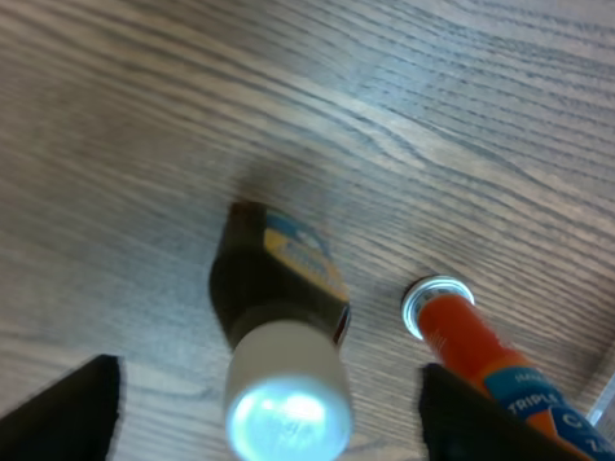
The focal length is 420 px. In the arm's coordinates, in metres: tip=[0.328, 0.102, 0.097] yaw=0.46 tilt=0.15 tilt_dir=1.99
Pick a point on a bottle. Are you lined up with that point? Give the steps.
Bottle: at (276, 288)
Spot straight below the gripper: (264, 378)
Offset right in the image: about 0.003 m
Offset up in the image: about 0.009 m
Image right, in the arm's axes = (cos(yaw), sin(yaw)) = (cos(0.46), sin(0.46)) = (0.896, 0.444)
Image up, in the arm's axes = (-sin(yaw), cos(yaw)) = (-0.444, 0.896)
Move = offset right * image right + offset up * image up = 0.003 * (0.896, 0.444) + 0.009 * (-0.444, 0.896) = (-0.001, 0.009) m
New position = tip + move = (0.328, 0.102) + (-0.001, 0.009) = (0.327, 0.111) m
Distance to move = sqrt((-0.001)^2 + 0.009^2) = 0.009 m
Lined up (within 0.02 m)? 0.009 < 0.02, so yes
